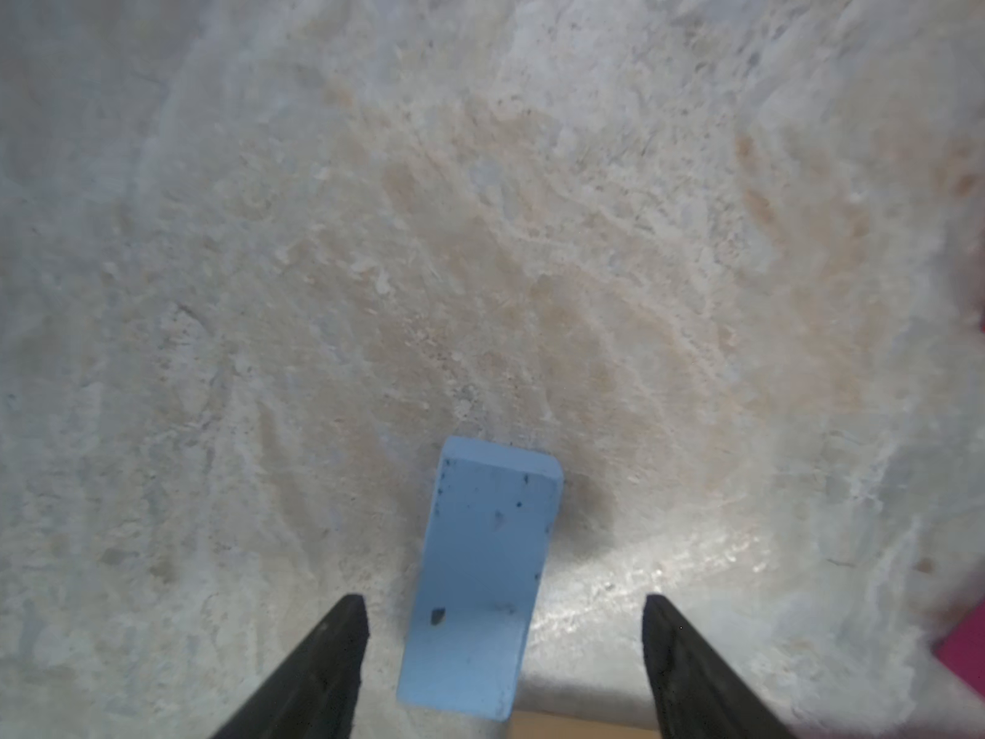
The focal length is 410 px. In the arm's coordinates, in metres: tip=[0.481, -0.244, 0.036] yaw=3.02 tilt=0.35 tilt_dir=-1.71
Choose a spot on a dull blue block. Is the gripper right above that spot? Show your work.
Dull blue block: pixel (500, 486)
Where the gripper would land: (506, 610)
Gap right in the picture: about -0.001 m
Gap up in the picture: about 0.028 m
Picture right, in the arm's axes = (cos(yaw), sin(yaw)) = (cos(3.02), sin(3.02)) = (-0.993, 0.121)
Picture up, in the arm's axes = (-sin(yaw), cos(yaw)) = (-0.121, -0.993)
Move = gap right * picture right + gap up * picture up = -0.001 * (-0.993, 0.121) + 0.028 * (-0.121, -0.993) = (-0.002, -0.028) m
Goal = tip + move = (0.481, -0.244) + (-0.002, -0.028) = (0.479, -0.272) m
Length of the move = sqrt((-0.002)^2 + (-0.028)^2) = 0.028 m
Lined up (within 0.02 m)? 0.028 >= 0.02, so no
